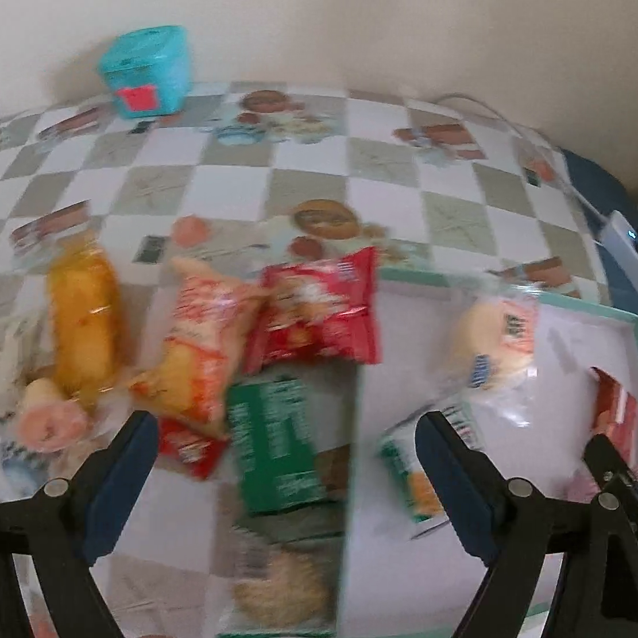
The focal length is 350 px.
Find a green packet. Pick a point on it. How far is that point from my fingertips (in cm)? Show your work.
Where the fingertips would meet: at (284, 411), depth ~ 13.1 cm
Green packet: at (272, 444), depth ~ 17.5 cm
Forward = object depth - fingertip depth = 17.5 - 13.1 = 4.4 cm
Right of the fingertips ~ -0.6 cm
Down from the fingertips ~ 3.0 cm
Distance = sqrt(forward**2 + right**2 + down**2) = sqrt(4.4**2 + (-0.6)**2 + 3.0**2) = 5.4 cm
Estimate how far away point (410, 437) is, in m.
0.174
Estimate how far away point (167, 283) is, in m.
0.238
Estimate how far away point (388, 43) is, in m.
0.280
